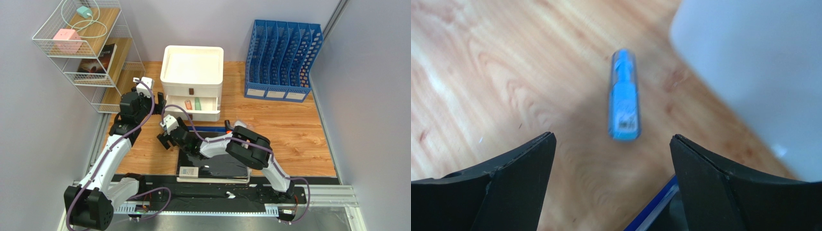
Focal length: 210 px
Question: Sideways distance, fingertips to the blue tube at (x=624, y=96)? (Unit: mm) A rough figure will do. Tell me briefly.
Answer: Probably 9 millimeters to the right.

